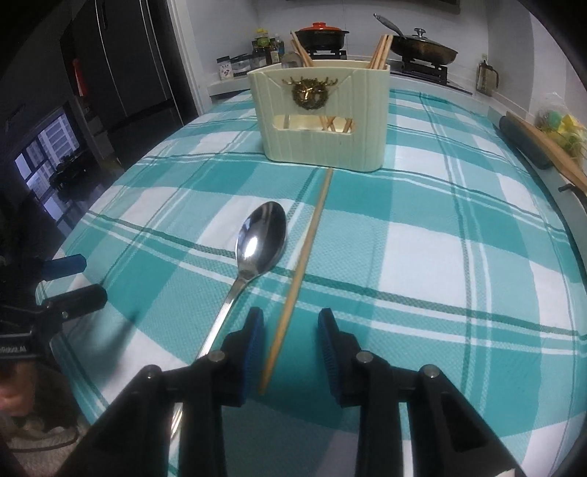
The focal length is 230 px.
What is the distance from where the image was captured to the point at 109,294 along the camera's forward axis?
18.1 cm

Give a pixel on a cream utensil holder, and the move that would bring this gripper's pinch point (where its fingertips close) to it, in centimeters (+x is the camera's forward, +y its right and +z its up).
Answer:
[319,121], offset (9.1, 3.2, 18.5)

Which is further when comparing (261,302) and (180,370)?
(261,302)

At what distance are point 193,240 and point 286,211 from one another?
9.7 centimetres

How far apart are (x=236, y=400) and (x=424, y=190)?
0.842 ft

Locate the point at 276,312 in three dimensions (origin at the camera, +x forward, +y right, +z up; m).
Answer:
(0.154, -0.009, -0.040)

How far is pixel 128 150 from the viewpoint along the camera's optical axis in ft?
3.539

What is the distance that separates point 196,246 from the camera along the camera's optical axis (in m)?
0.205

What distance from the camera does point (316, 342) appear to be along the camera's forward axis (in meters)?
0.137

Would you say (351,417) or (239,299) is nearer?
(351,417)

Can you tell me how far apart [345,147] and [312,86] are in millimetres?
78

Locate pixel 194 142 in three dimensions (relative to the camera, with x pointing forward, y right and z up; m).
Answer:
(0.387, -0.191, 0.225)

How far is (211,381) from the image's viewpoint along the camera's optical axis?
6.6cm

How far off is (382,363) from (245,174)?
0.260 m

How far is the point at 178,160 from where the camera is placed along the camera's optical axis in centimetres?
34.5

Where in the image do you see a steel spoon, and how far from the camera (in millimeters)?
[262,239], 170 millimeters

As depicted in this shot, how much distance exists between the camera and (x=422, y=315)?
0.136 meters

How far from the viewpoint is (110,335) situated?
150mm

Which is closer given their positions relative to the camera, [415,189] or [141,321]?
[141,321]
